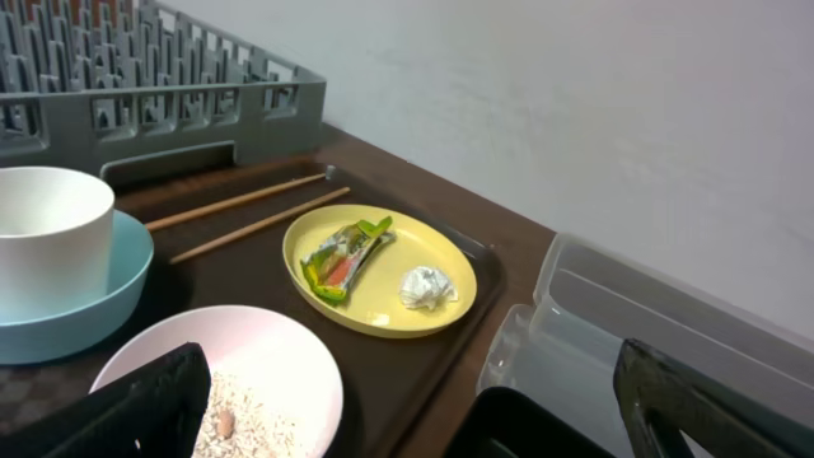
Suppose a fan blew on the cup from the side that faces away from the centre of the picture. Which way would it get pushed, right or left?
Right.

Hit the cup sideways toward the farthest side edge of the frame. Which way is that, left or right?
Right.

